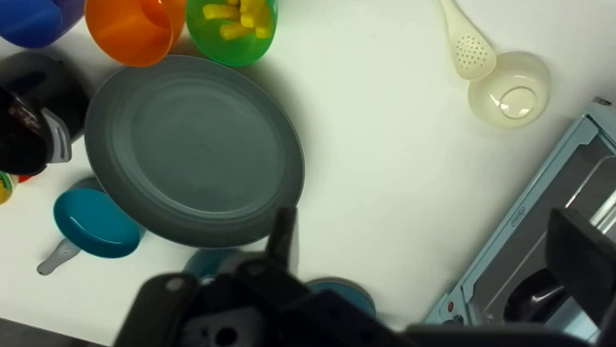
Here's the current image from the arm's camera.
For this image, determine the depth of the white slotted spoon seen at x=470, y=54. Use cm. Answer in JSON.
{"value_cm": 43.8}
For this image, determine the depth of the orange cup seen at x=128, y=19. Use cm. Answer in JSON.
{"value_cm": 45.8}
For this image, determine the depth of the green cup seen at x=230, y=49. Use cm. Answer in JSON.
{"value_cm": 42.5}
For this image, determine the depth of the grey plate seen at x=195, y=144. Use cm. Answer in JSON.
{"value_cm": 55.8}
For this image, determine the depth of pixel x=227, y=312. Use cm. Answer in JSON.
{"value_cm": 11.4}
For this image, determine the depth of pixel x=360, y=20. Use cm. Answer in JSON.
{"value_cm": 44.4}
